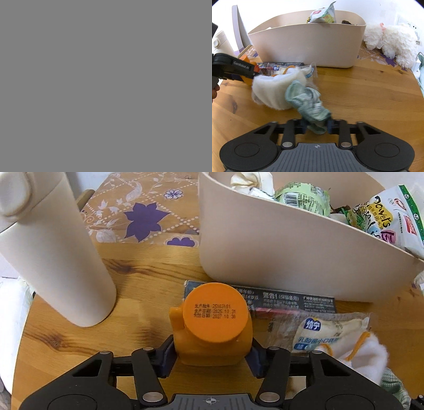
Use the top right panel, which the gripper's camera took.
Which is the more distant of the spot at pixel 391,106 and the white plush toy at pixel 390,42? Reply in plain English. The white plush toy at pixel 390,42 is the more distant one.
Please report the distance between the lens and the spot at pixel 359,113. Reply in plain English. It's about 0.150 m away.
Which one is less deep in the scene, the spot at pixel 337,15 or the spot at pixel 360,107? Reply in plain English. The spot at pixel 360,107, I think.
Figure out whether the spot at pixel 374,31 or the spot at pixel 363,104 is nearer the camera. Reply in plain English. The spot at pixel 363,104 is nearer.
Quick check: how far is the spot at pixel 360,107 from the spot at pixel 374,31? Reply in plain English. They're about 0.268 m apart.
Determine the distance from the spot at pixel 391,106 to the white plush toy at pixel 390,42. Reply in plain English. 0.224 m or so.
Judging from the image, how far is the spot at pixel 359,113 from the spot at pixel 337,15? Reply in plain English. I'd say 0.333 m.
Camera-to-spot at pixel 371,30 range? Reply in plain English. That's 0.238 m.
